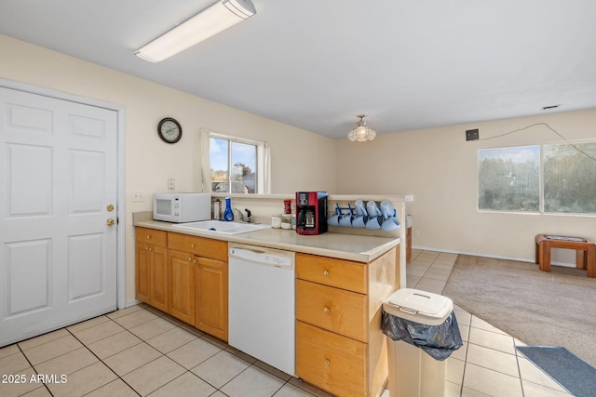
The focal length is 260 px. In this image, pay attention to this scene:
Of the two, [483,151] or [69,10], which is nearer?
[69,10]

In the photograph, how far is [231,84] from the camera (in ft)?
10.3

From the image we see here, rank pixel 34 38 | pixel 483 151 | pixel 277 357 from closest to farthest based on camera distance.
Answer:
pixel 277 357 < pixel 34 38 < pixel 483 151

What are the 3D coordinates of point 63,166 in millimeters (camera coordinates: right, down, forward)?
(-2139, -289, 2398)

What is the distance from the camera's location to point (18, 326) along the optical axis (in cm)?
217

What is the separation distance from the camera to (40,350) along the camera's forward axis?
6.71 ft

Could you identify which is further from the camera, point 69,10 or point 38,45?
point 38,45

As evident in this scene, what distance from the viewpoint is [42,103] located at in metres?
2.28

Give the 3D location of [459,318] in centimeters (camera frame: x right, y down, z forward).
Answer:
(160, 119, 260)

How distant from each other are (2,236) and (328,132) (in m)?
5.12

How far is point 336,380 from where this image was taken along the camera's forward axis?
149 centimetres

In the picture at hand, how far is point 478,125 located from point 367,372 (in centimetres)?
513

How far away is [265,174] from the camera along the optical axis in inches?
182

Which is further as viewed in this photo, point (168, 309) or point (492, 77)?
point (492, 77)

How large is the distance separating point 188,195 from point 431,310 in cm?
242

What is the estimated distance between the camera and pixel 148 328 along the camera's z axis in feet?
7.79

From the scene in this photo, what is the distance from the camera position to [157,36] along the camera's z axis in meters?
2.15

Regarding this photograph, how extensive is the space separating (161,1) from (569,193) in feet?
19.7

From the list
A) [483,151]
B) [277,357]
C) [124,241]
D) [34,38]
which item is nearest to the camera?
[277,357]

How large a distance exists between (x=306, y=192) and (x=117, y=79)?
2409 millimetres

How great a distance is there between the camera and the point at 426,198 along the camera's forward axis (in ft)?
17.8

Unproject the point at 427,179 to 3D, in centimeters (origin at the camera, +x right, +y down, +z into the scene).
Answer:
(268, -38, 542)

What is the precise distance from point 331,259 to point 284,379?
0.92 m
